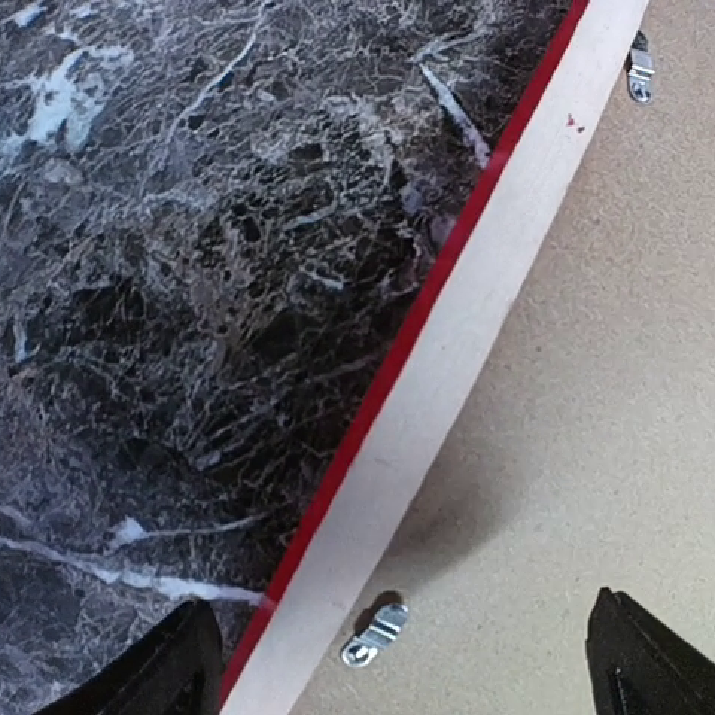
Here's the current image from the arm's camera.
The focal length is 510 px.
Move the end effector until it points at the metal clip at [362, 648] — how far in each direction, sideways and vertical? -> 11 mm left and 35 mm down, roughly.
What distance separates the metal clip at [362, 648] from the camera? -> About 123 mm from the camera.
